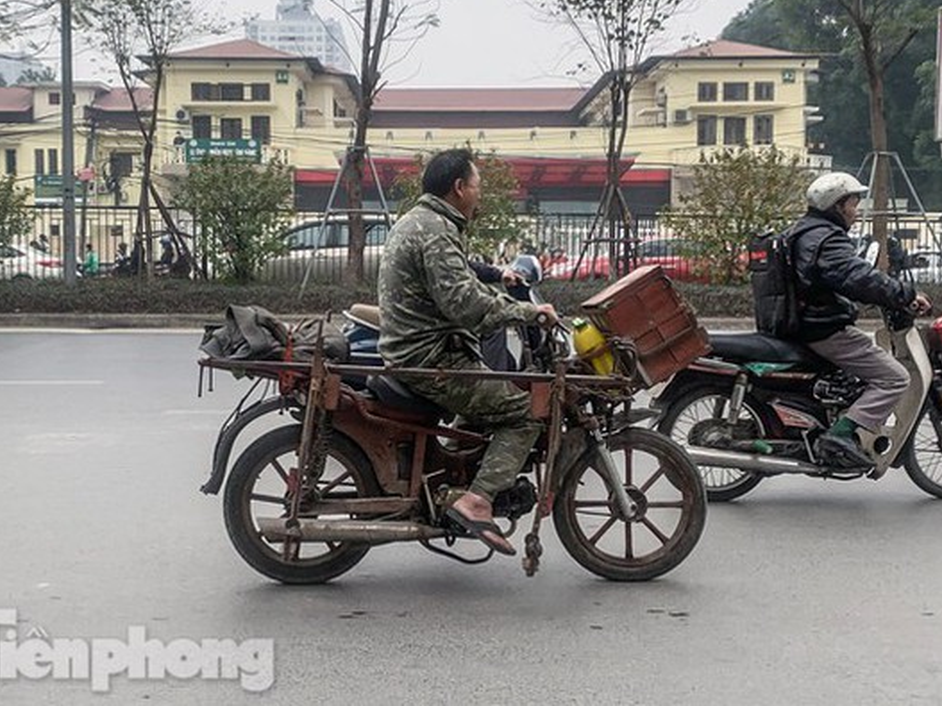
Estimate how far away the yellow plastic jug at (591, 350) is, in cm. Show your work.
Opposite edges: (578, 318), (605, 375)
Real size ≈ 25.8 cm
Apparent size = √((605 - 578)² + (375 - 318)²) = 63 px
Focal length ≈ 1240 px
Distance from the camera = focal length × real size / apparent size = 1240 × 25.8 / 63 = 507.8 cm
